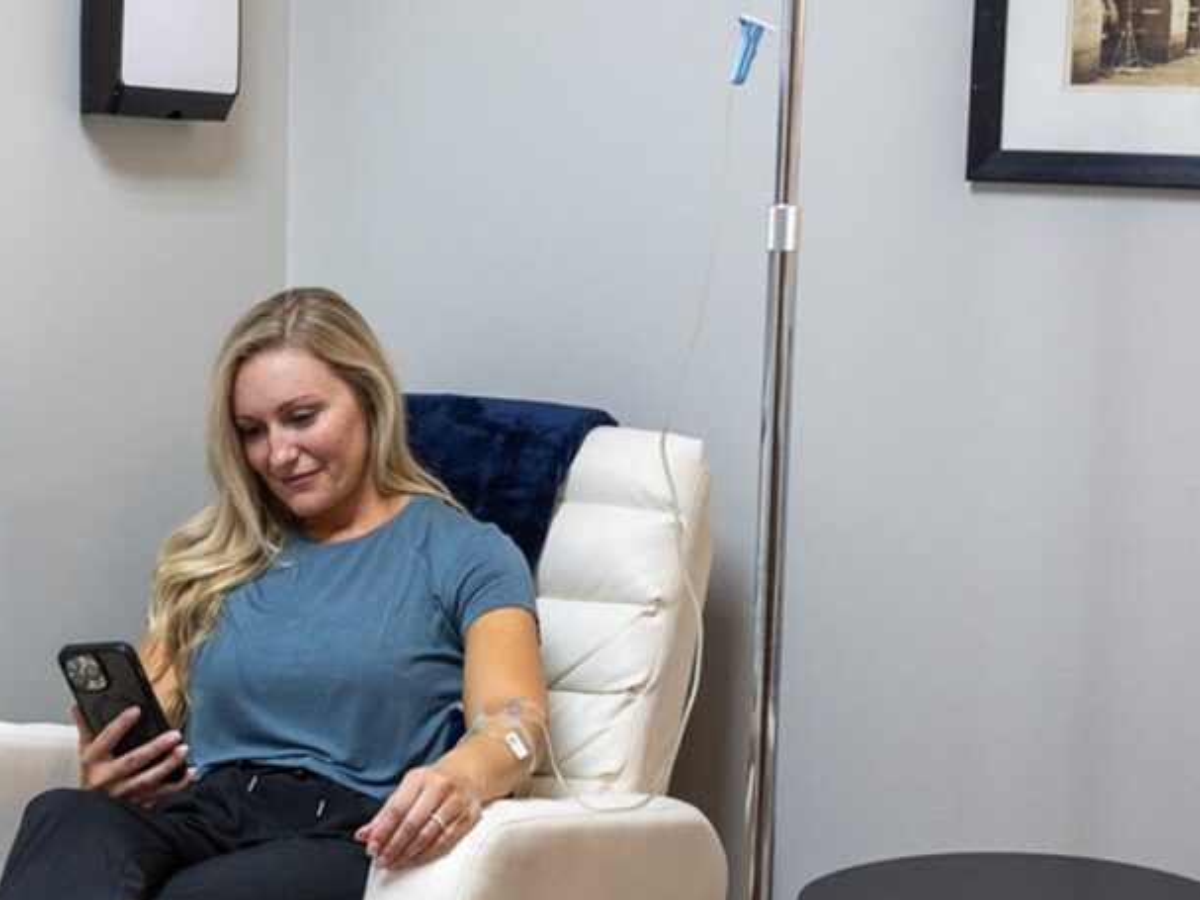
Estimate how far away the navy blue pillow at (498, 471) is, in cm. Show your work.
Opposite edges: (407, 424), (616, 424)
Physical span ≈ 23.9 cm
Span in pixels = 616 - 407 = 209 px
Focal length ≈ 2550 px
Depth = focal length × physical span / span in pixels = 2550 × 23.9 / 209 = 291.6 cm
